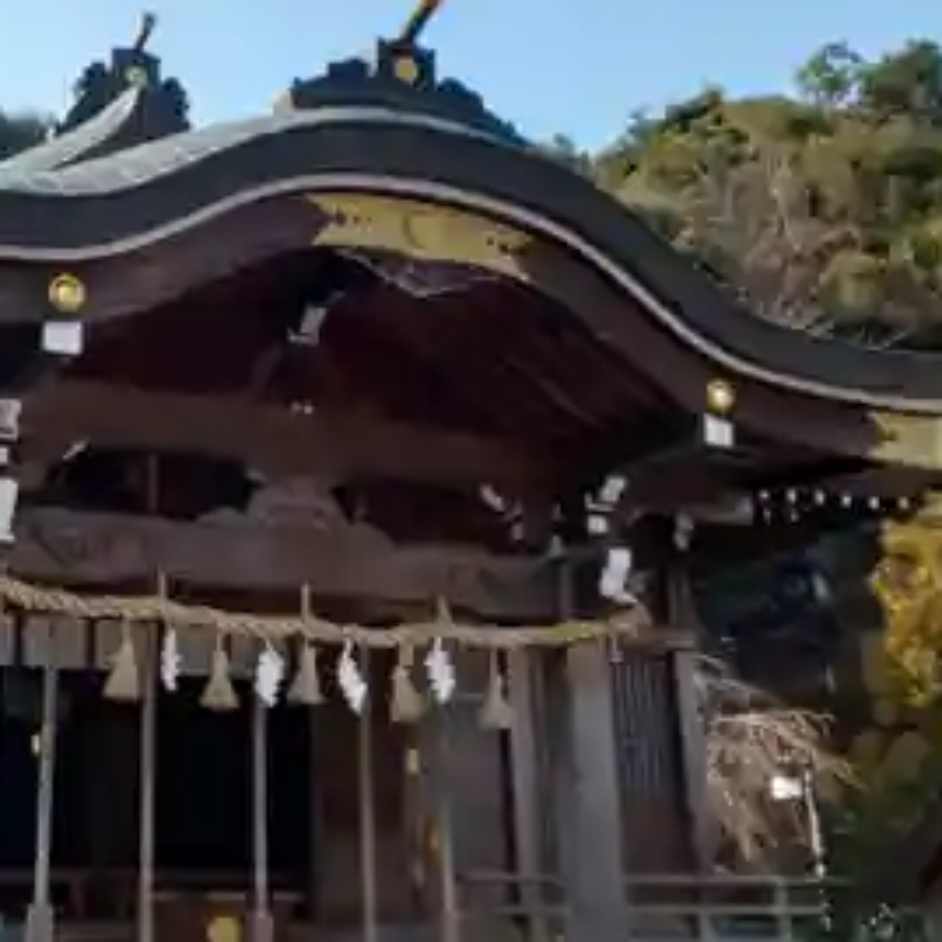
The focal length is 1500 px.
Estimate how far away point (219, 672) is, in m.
6.414
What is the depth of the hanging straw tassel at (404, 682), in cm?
678.1
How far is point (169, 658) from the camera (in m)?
6.281
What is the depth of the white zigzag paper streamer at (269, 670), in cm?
632.4
